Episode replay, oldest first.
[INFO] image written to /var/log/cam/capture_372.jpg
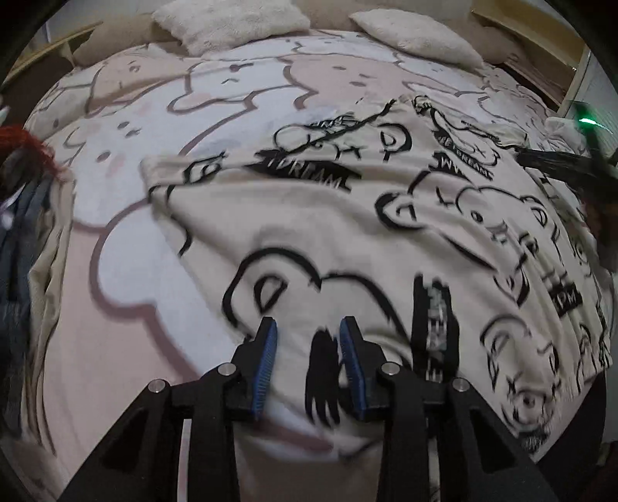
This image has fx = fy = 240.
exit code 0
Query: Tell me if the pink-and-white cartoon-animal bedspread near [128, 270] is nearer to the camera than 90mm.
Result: nope
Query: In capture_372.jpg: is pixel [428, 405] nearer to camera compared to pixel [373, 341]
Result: yep
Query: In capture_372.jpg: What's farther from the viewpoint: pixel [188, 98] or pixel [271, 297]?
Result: pixel [188, 98]
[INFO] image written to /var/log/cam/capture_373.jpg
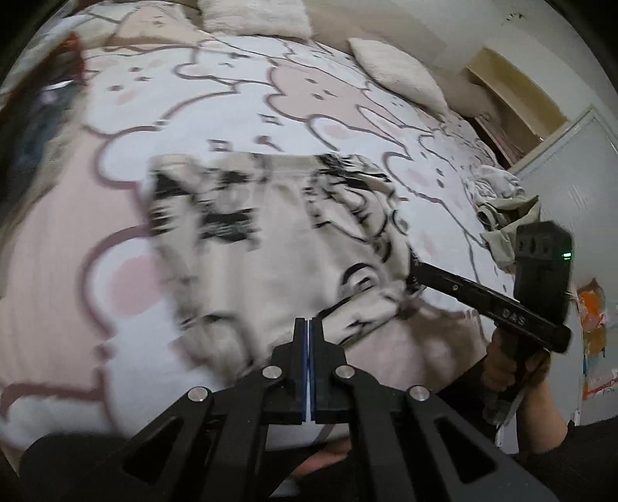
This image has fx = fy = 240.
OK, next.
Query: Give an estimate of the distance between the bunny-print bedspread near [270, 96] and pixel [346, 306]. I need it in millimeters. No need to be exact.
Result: 321mm
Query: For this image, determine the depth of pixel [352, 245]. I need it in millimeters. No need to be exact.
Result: 196mm
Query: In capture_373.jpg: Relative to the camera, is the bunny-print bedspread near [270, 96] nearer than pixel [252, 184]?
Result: nope
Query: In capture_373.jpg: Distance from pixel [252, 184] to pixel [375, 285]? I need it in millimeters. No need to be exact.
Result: 130mm
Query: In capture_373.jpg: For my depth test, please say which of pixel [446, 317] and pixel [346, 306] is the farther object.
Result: pixel [446, 317]
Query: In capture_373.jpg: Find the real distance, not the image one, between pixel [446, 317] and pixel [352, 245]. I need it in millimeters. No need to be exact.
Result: 159mm
